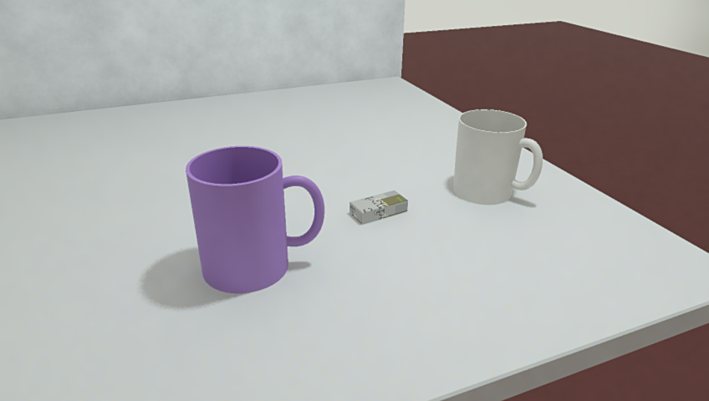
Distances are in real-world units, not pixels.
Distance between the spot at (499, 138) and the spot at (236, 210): 305 millimetres
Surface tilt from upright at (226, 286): 0 deg
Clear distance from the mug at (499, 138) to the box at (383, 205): 75 millimetres
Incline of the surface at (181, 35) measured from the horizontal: 90 deg
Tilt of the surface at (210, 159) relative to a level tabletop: 90 deg
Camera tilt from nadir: 61 deg
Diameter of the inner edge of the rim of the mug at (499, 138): 74 millimetres
